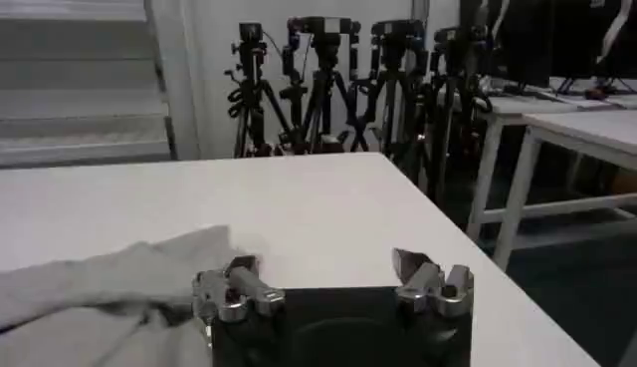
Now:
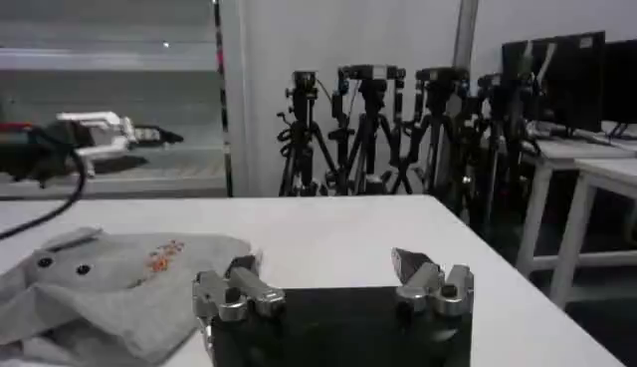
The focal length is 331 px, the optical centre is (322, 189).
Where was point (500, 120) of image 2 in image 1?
[454, 76]
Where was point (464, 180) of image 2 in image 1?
[419, 137]
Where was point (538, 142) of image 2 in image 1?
[491, 98]
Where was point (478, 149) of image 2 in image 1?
[435, 106]
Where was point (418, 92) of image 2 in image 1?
[374, 47]
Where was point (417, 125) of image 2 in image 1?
[374, 82]
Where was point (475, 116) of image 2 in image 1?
[432, 72]
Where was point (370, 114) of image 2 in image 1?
[324, 71]
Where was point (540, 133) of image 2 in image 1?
[494, 89]
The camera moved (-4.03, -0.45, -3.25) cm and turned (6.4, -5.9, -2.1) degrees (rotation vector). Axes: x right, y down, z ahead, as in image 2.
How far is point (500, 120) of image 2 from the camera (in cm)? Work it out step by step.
Same point in image 1: (454, 76)
Lens distortion: small
Corrected for the turn = (454, 76) rotated by (-6.4, 5.9, 2.1) degrees = (494, 117)
Shift in x = 494 - 500 = -6 px, too small to triangulate
Depth by eye ~ 130.9 cm
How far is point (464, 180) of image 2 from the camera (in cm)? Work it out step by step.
Same point in image 1: (419, 137)
Lens distortion: small
Corrected for the turn = (419, 137) rotated by (-6.4, 5.9, 2.1) degrees = (457, 178)
Shift in x = 457 - 464 = -7 px, too small to triangulate
Depth by eye ~ 119.0 cm
